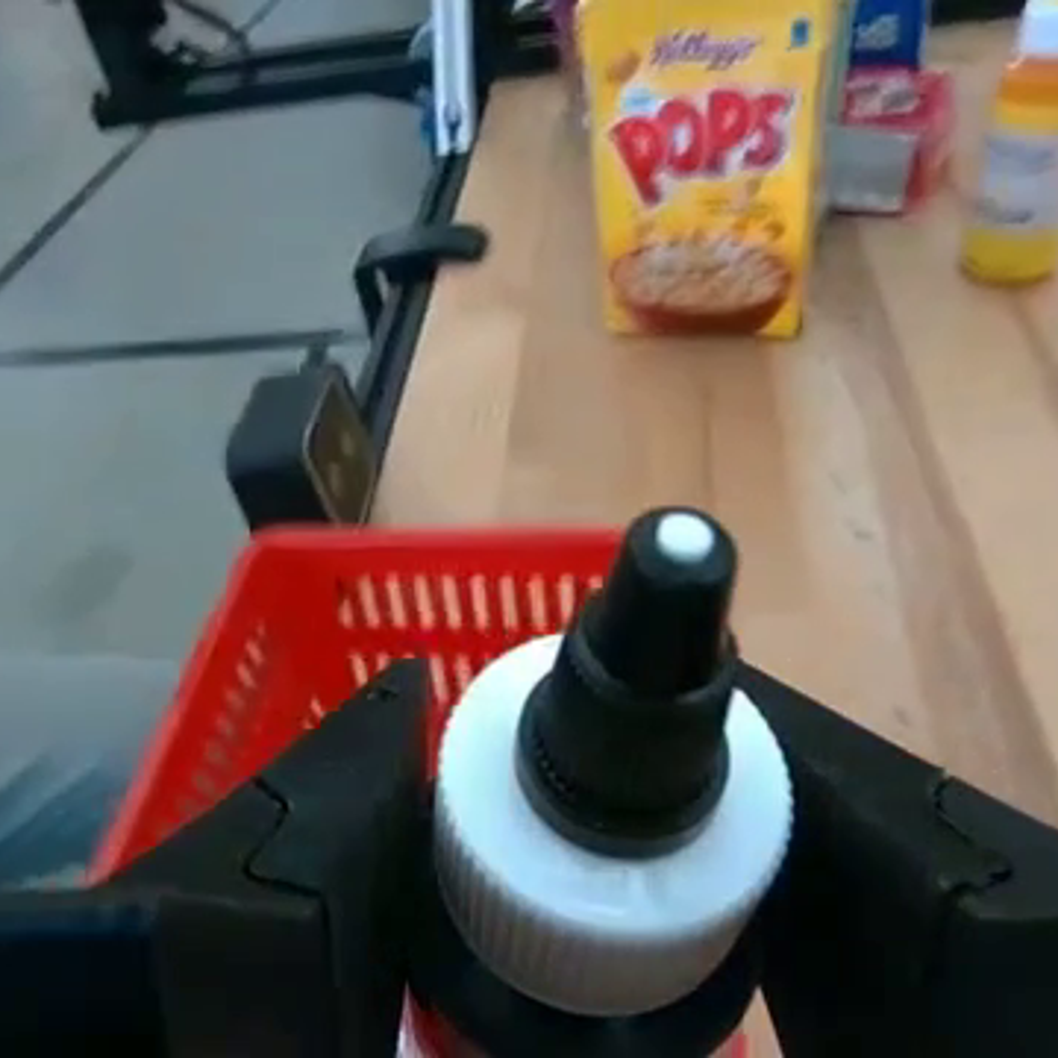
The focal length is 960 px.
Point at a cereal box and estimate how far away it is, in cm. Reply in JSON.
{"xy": [712, 72], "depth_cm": 30.0}
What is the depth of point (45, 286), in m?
2.434
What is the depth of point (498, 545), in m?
0.220
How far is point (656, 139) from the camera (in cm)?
31.7
